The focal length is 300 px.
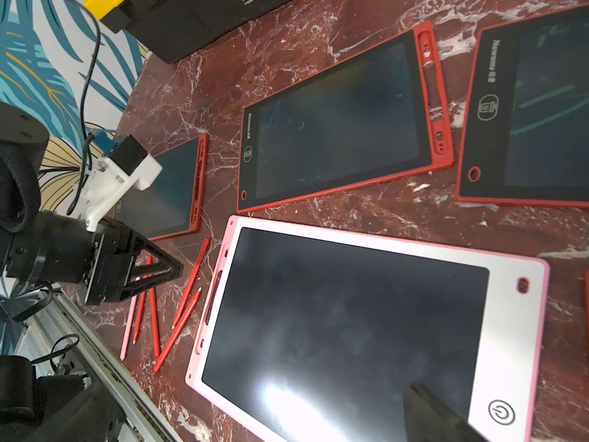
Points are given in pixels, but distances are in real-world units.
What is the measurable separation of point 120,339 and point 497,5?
1.812 feet

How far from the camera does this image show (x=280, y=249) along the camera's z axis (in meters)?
0.313

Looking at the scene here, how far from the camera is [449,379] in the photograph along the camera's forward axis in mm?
221

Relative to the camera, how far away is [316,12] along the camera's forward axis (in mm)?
392

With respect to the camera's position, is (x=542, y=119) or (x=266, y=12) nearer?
(x=542, y=119)

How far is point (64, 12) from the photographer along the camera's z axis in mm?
537

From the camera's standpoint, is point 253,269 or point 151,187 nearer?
point 253,269

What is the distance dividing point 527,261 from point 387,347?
0.107 metres

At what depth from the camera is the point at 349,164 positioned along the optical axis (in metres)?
0.305

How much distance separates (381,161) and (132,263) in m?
0.253

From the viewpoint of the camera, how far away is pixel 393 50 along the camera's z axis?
318 millimetres

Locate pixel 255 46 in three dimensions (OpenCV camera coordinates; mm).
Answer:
(-60, -236, 437)

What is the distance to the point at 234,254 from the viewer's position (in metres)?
0.342

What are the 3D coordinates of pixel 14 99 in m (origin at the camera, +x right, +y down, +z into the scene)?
(-0.521, -0.211, 0.490)

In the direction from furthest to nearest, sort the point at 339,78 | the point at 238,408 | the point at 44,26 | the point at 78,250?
the point at 44,26
the point at 339,78
the point at 238,408
the point at 78,250

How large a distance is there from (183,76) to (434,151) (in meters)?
0.442

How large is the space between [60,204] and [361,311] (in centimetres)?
65.1

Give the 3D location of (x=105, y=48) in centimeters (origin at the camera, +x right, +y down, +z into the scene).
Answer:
(-41.4, -35.1, 60.8)

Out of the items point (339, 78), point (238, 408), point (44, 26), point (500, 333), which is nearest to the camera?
point (500, 333)

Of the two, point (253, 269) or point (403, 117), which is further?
point (253, 269)

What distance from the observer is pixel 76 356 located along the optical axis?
429 mm

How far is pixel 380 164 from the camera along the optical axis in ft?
0.951

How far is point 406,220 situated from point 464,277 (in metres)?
0.058
